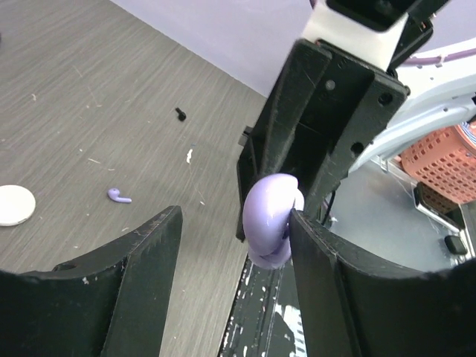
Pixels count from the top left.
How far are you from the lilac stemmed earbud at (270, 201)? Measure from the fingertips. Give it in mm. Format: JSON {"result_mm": 21}
